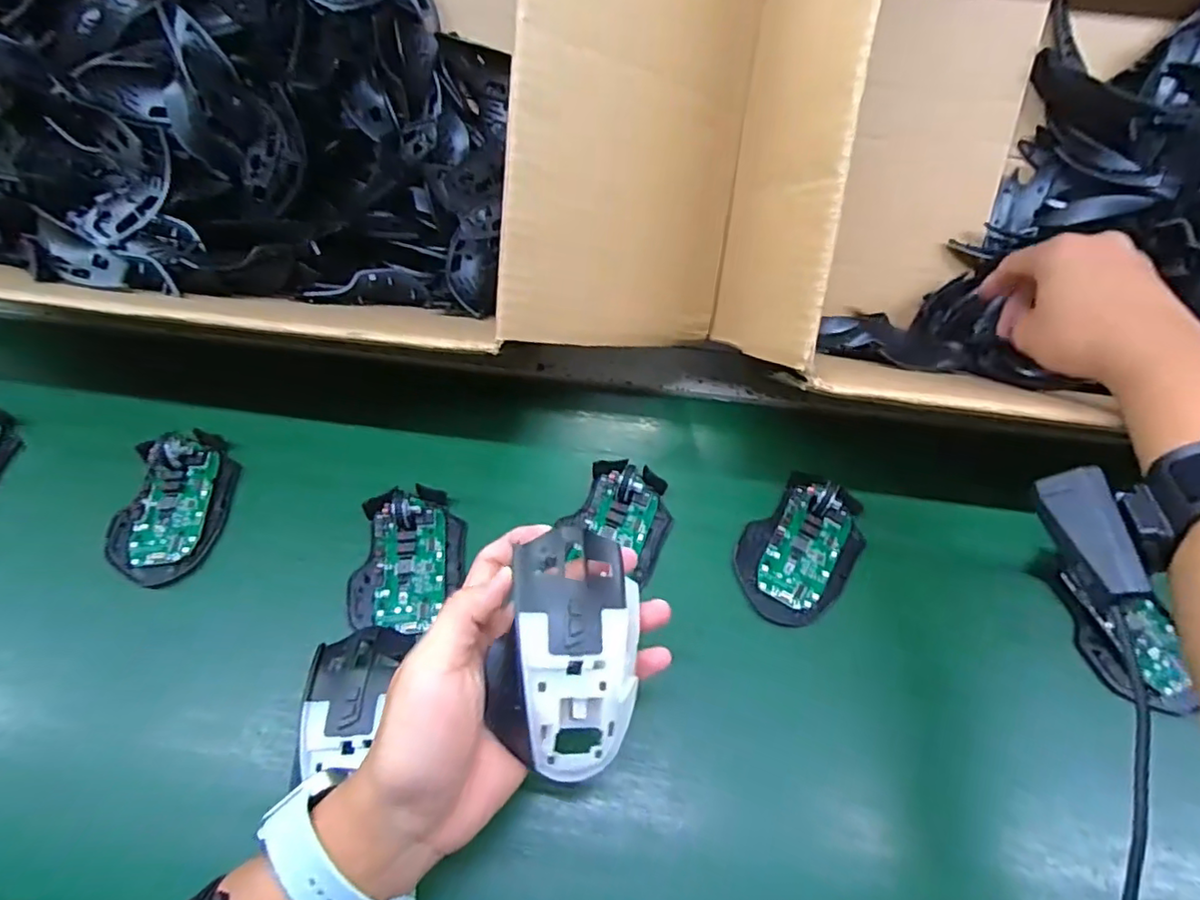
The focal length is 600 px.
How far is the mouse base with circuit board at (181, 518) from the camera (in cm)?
42.8
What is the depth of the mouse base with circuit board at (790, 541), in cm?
42.2
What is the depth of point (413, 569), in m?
0.395
